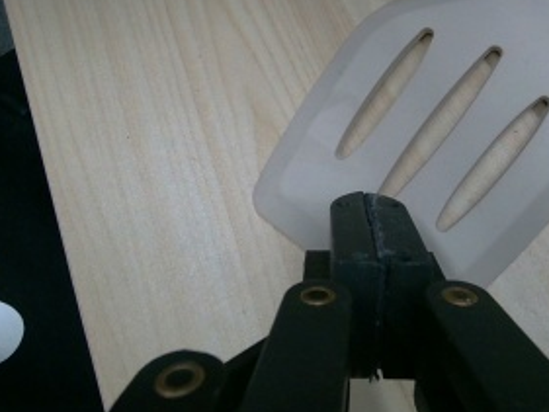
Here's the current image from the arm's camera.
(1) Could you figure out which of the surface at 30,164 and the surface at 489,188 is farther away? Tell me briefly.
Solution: The surface at 30,164 is the farther one.
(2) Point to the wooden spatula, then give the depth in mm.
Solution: I'd need a view that shows the wooden spatula, and this one doesn't.
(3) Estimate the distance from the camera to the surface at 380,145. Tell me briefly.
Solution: Roughly 120 mm from the viewpoint.
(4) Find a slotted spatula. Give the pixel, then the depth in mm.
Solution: 460,135, 115 mm
